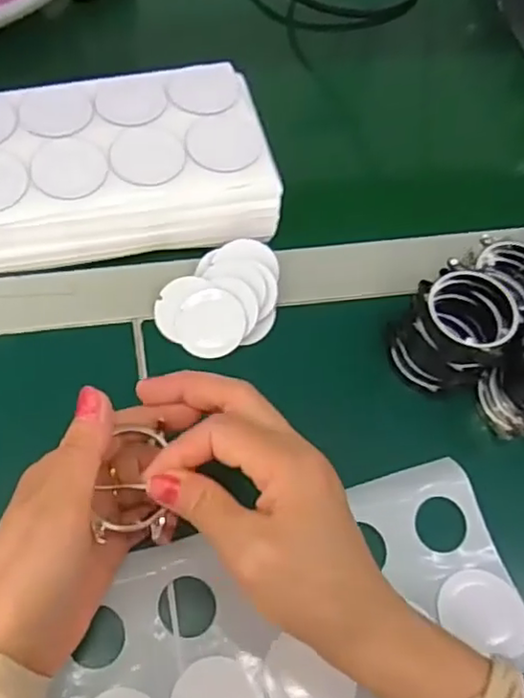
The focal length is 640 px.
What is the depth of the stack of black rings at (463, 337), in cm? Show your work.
Opposite edges: (492, 276), (411, 385)
Actual size: about 7.4 cm
Size in pixels = sqrt((492 - 411)^2 + (385 - 276)^2) = 136 px
Distance from the camera = focal length * actual size / size in pixels = 640 * 7.4 / 136 = 34.8 cm
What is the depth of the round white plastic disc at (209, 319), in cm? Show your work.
Opposite edges: (173, 324), (247, 324)
Actual size: about 4.3 cm
Size in pixels = 247 - 173 = 74 px
Distance from the camera = focal length * actual size / size in pixels = 640 * 4.3 / 74 = 37.2 cm
